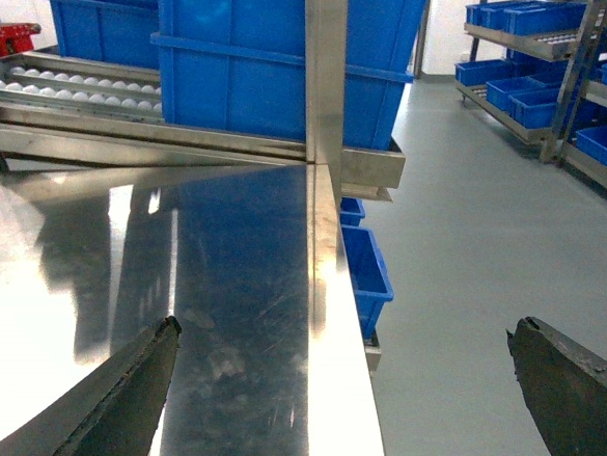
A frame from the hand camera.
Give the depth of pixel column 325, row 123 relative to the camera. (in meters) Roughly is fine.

Roughly 0.72 m

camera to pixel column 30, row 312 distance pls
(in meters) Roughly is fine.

Roughly 0.42 m

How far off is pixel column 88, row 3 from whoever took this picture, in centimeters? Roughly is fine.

Roughly 111 cm

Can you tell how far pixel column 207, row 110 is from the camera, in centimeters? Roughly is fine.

Roughly 81 cm

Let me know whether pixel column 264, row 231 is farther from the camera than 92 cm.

No

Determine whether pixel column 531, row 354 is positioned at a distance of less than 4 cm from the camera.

No

